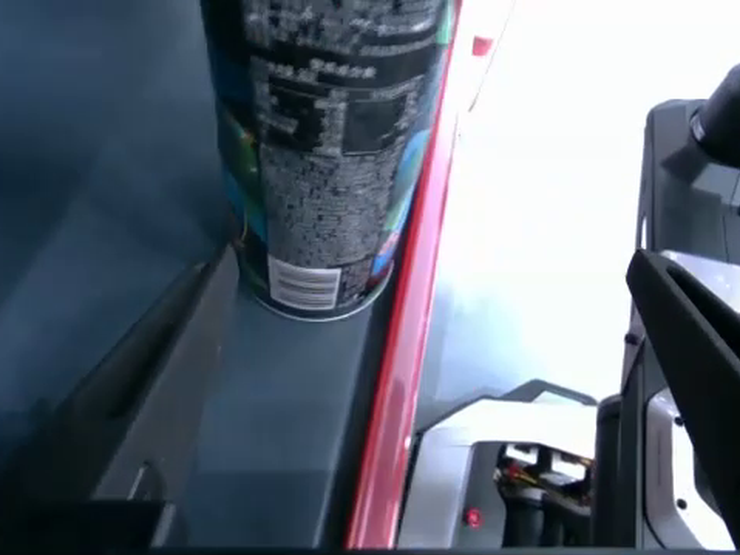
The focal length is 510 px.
Checking point <203, 98> against point <546, 442>, the farther from the camera turns out to be point <546, 442>.
By my estimate, point <408, 56> is 100 mm from the camera.
Point <68, 147> and point <149, 156> sit about 33 mm from each other.
Point <47, 207> lies at roughly 214 mm from the camera.
The direct distance between point <203, 98> and point <47, 207> works out to 87 mm.
